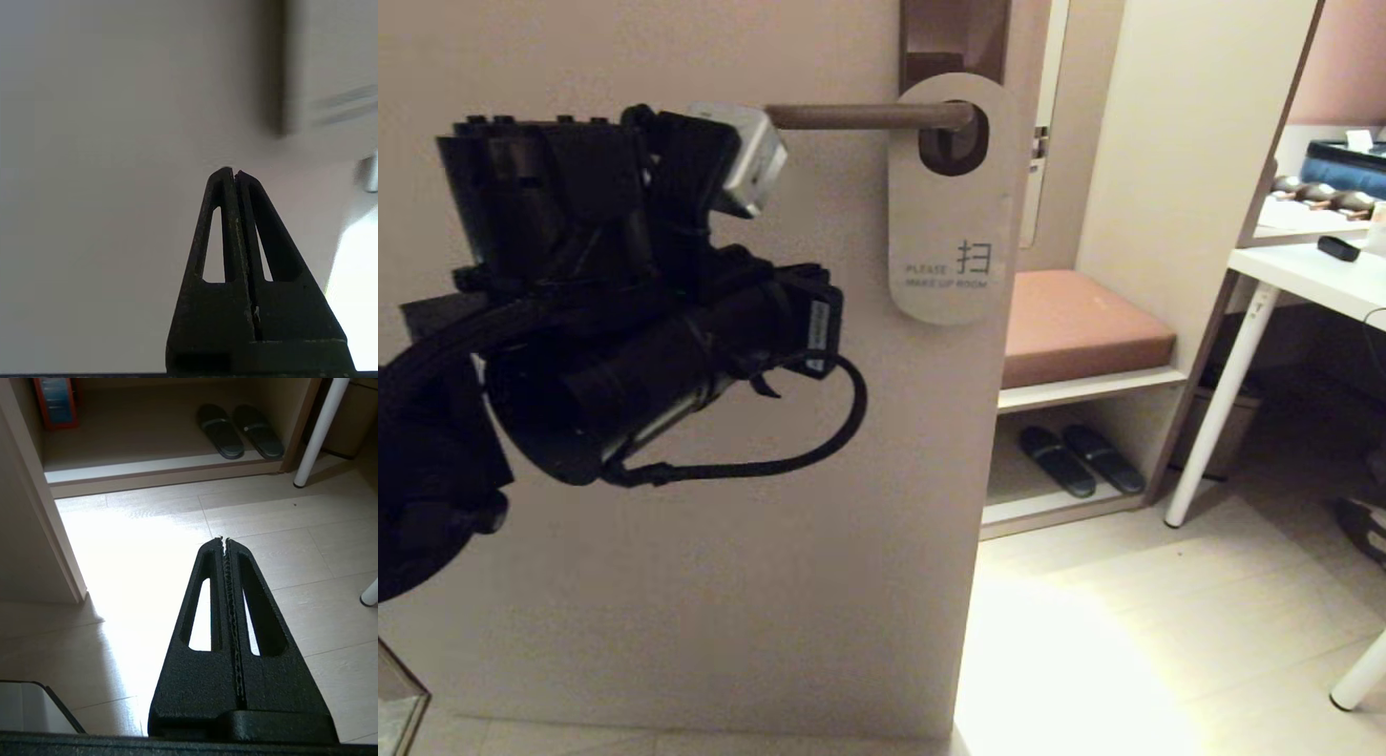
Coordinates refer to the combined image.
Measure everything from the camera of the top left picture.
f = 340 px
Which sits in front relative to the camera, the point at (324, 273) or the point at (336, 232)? The point at (336, 232) is closer.
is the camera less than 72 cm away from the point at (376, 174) No.
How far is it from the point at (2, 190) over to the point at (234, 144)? 14.1 cm or so.
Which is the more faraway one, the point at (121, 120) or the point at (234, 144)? The point at (234, 144) is the more distant one.
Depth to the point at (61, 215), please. About 20.6 cm.
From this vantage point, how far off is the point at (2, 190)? It's roughly 18.2 cm from the lens.
